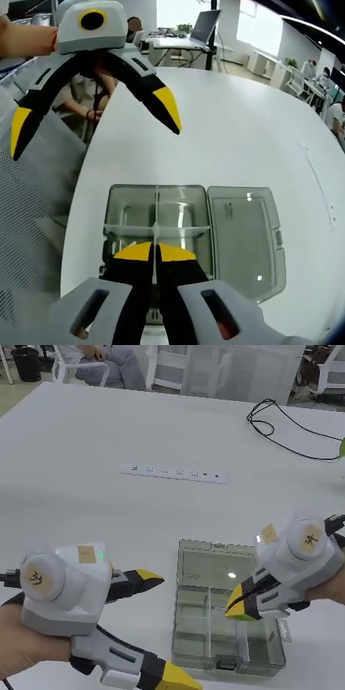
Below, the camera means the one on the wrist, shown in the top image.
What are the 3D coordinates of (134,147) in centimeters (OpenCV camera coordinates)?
(-6.9, -4.6, 27.3)

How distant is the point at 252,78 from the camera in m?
2.953

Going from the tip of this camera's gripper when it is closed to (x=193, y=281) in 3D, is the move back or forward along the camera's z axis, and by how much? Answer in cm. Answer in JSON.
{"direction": "back", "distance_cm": 6.3}

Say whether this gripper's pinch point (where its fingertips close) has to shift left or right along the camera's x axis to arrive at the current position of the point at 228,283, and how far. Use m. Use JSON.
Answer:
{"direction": "right", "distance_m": 0.079}

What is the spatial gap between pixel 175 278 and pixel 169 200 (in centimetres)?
14.0

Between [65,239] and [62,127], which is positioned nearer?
[65,239]

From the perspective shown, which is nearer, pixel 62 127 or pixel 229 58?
pixel 62 127

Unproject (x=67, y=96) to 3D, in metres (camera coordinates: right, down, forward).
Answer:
(-0.517, -0.397, 0.561)

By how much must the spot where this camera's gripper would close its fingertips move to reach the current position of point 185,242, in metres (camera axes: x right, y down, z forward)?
(0.029, 0.026, 0.060)

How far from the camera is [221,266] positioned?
5.68 inches

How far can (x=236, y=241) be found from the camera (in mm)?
165

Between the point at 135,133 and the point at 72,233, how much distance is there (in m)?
0.219

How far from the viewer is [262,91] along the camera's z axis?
0.533m

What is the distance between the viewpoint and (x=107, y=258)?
13.2cm

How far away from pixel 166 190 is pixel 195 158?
108mm

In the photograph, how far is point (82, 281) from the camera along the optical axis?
136 mm

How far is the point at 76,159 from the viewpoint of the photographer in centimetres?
24.5

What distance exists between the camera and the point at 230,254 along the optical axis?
15.4 cm

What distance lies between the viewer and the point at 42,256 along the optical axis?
136 millimetres

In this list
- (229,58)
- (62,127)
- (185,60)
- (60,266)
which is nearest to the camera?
(60,266)

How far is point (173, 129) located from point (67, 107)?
2.457ft

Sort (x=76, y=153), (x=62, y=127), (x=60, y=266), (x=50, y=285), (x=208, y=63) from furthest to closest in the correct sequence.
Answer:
(x=208, y=63)
(x=76, y=153)
(x=62, y=127)
(x=60, y=266)
(x=50, y=285)

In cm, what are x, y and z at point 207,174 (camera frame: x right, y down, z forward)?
(5.8, 0.3, 25.0)

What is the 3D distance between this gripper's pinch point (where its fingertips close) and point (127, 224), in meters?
0.083

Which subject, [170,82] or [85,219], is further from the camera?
[170,82]

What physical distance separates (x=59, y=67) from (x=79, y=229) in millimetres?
212

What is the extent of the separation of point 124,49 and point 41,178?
221 mm
